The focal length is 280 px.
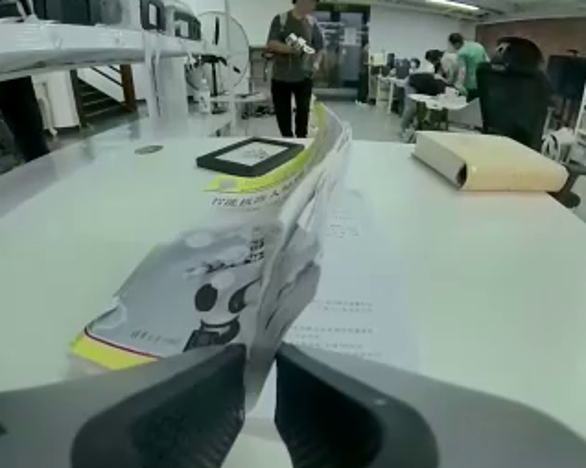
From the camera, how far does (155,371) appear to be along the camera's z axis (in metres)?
0.076

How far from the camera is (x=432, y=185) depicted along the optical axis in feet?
1.220

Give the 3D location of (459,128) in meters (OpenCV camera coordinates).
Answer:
(1.546, -0.930, 2.270)

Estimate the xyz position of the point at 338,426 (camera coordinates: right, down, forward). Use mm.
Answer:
(14, 56, 74)

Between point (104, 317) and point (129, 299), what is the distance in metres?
0.021

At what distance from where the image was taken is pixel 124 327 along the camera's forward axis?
0.466 ft

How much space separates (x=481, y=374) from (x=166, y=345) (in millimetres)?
182

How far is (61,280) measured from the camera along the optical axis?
0.184 m

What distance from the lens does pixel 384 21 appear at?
435.4 cm

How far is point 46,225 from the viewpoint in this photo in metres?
0.251

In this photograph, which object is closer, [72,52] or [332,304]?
[332,304]

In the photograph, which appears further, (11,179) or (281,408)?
(11,179)

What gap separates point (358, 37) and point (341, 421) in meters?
5.959

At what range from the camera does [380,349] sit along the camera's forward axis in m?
0.160

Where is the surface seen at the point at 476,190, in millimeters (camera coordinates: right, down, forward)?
(260, -56, 359)

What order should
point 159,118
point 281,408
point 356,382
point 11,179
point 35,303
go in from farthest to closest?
point 159,118 > point 11,179 > point 35,303 > point 281,408 > point 356,382

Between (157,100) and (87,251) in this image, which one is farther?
(157,100)

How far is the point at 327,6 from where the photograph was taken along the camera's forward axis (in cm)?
423.7

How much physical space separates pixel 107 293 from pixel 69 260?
0.234 feet

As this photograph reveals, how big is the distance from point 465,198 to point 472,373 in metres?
0.263

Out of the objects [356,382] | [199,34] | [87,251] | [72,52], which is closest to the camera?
[356,382]

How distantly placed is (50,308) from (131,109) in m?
4.688

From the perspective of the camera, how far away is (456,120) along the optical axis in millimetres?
2256
